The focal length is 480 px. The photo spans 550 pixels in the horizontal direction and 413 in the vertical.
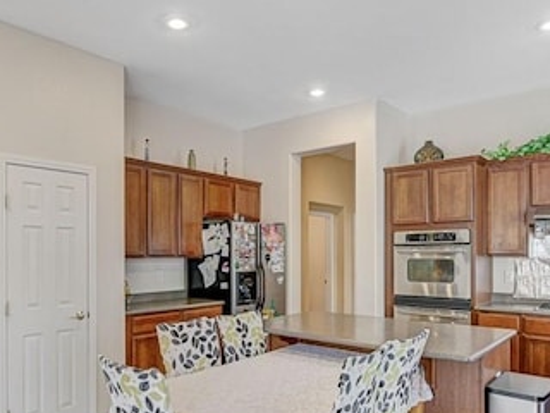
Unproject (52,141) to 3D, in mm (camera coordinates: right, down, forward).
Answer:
(-1624, -456, 3436)

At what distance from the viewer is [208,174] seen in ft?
16.6

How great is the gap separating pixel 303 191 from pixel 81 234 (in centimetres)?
336

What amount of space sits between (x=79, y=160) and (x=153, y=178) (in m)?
1.00

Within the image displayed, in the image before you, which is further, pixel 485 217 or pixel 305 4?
pixel 485 217

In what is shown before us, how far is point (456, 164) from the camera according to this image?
183 inches

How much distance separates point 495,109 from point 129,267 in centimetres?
402

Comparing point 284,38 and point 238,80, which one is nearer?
point 284,38

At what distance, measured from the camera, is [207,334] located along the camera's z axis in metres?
2.74

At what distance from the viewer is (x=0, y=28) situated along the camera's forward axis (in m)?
3.22

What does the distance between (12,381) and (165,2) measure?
2683 mm

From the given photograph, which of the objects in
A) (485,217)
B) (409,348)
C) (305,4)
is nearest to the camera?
(409,348)

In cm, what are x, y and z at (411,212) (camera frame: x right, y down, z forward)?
(133, 8, 481)

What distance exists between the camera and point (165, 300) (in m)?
4.88

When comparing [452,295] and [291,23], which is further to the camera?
[452,295]

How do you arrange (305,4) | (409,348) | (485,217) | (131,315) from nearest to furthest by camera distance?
(409,348)
(305,4)
(131,315)
(485,217)

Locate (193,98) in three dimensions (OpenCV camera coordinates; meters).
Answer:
(-0.84, -1.05, 4.87)

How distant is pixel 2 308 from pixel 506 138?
4.73m

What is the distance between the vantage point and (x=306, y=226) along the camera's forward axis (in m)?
6.25

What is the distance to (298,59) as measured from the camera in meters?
3.97

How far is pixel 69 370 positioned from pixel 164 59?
252 centimetres

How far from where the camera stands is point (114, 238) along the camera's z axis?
12.4 ft

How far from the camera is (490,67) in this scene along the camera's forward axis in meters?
4.25
